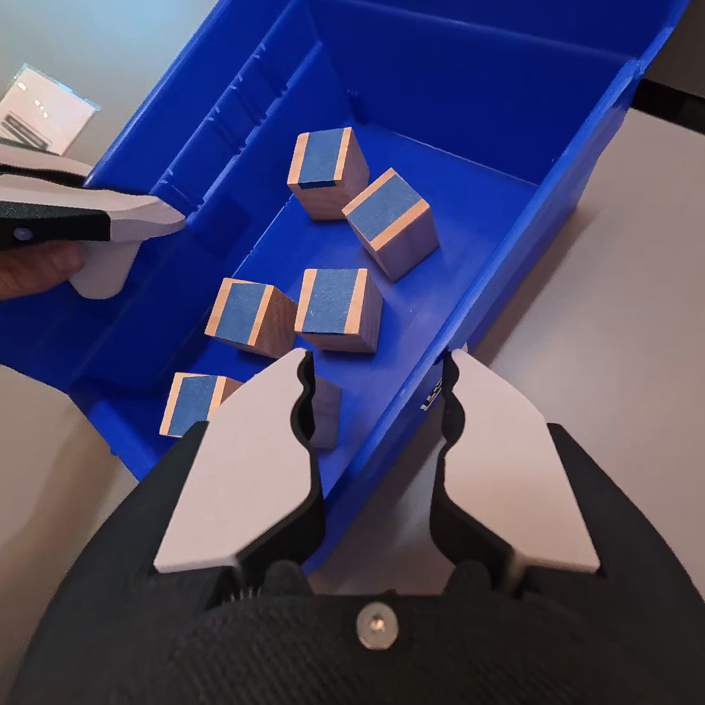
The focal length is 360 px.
Input: Measure the pale grey table at column 669, row 316 to the white booklet at column 41, row 111, straight line.
Output: 60.8 centimetres
Input: How far is the white booklet at column 41, row 111 from where the picture was taken?
Output: 43.3 centimetres
Input: Distance of the pale grey table at column 669, row 316 from the lens?
Output: 17.9 centimetres
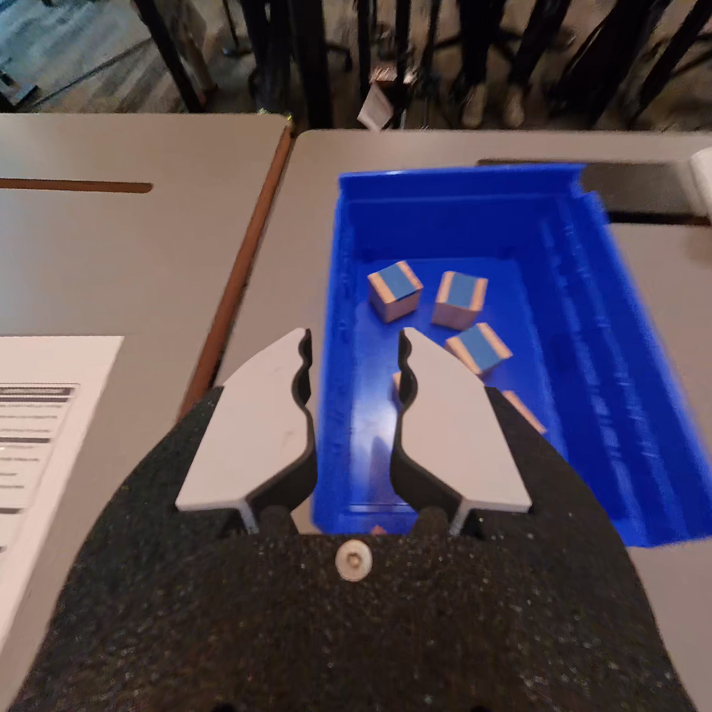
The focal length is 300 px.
Input: Measure the printed sheet at column 42, row 443 to the blue bin at column 632, row 385, straight line.
Output: 47.6 centimetres
Input: How far is the point at column 147, row 375 from where the picture was taken?
Output: 29.0 centimetres
Input: Distance of the point at column 217, row 32 from the lens?
Output: 220.0 centimetres
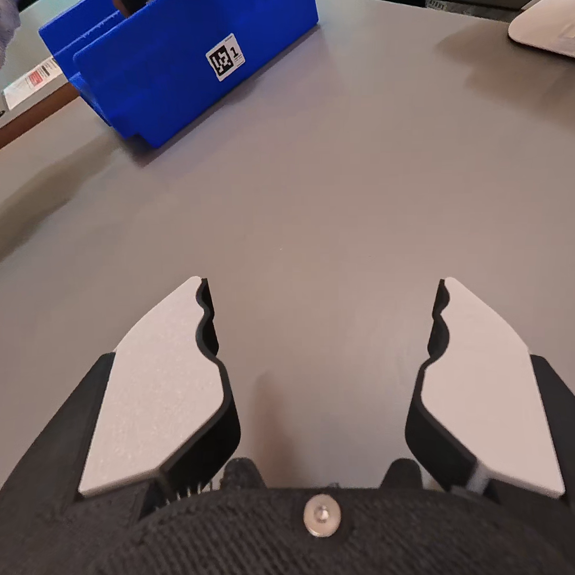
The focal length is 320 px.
Input: Measure the bin at column 189, row 48 to the grey table at column 333, row 180, straight line.
Output: 23.1 centimetres
Input: How far is the point at column 282, row 361 from where the picture was taken?
Output: 19.3 centimetres
Input: Distance of the grey table at column 333, row 180 from the lens?
Output: 25.6 centimetres
